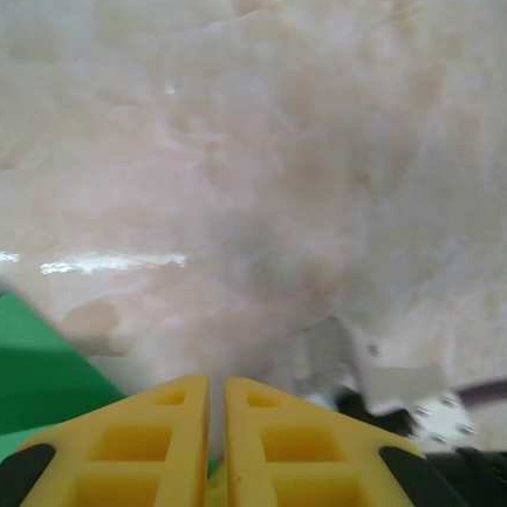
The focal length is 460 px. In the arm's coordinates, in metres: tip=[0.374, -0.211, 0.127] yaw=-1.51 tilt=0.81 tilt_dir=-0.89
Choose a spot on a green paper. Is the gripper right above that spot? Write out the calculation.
Green paper: pixel (6, 378)
Where the gripper would land: (27, 311)
Gap right in the image ≈ -0.009 m
Gap up in the image ≈ -0.026 m
Image right, in the arm's axes = (cos(yaw), sin(yaw)) = (cos(-1.51), sin(-1.51)) = (0.061, -0.998)
Image up, in the arm's axes = (-sin(yaw), cos(yaw)) = (0.998, 0.061)
Move = gap right * image right + gap up * image up = -0.009 * (0.061, -0.998) + (-0.026) * (0.998, 0.061) = (-0.026, 0.007) m
Goal = tip + move = (0.374, -0.211) + (-0.026, 0.007) = (0.348, -0.204) m
Distance to move = sqrt((-0.026)^2 + 0.007^2) = 0.027 m
Lined up (within 0.02 m)? 0.027 >= 0.02, so no
